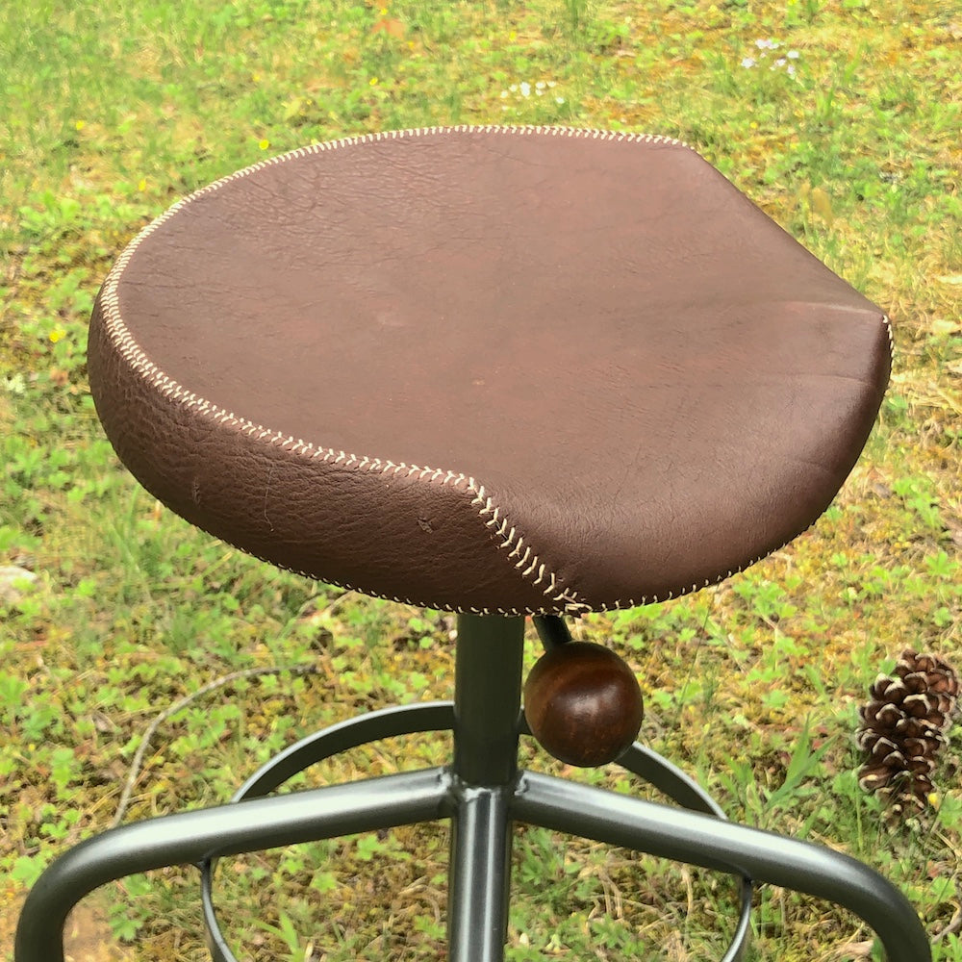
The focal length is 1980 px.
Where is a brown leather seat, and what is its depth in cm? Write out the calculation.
Pixel: (488, 370)
Edges: (95, 347), (880, 388)
Size in the image = √((880 − 95)² + (388 − 347)²) = 786 px
True size ≈ 34.0 cm
Depth = focal length × true size ÷ size in the image = 1980 × 34.0 ÷ 786 = 85.6 cm
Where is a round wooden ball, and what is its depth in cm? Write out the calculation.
Pixel: (583, 703)
Edges: (554, 647), (611, 761)
Size in the image = √((611 − 554)² + (761 − 647)²) = 127 px
True size ≈ 5.7 cm
Depth = focal length × true size ÷ size in the image = 1980 × 5.7 ÷ 127 = 88.9 cm
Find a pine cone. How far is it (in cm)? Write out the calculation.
Pixel: (906, 728)
Edges: (893, 813), (925, 655)
Size in the image = √((925 − 893)² + (813 − 655)²) = 161 px
True size ≈ 10.2 cm
Depth = focal length × true size ÷ size in the image = 1980 × 10.2 ÷ 161 = 125.4 cm
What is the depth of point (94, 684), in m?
1.357
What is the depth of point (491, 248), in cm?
94.2
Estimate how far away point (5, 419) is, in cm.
160.3
